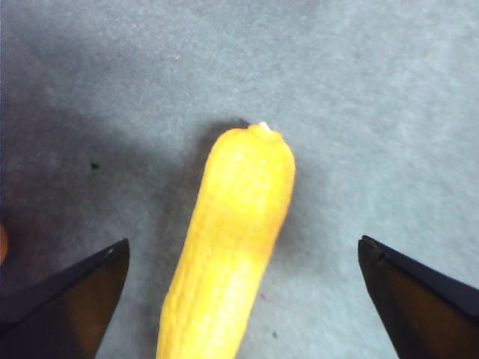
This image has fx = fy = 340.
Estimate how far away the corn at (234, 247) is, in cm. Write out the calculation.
Physical size ~ 3.8 cm
Endpoints: (187, 233), (269, 258)
Size in the image = sqrt((269 - 187)**2 + (258 - 233)**2) = 86 px
Distance from the camera = focal length * physical size / size in the image = 340 * 3.8 / 86 = 15.0 cm
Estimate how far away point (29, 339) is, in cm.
7.8
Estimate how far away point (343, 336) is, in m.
0.182
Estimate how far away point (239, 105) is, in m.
0.186
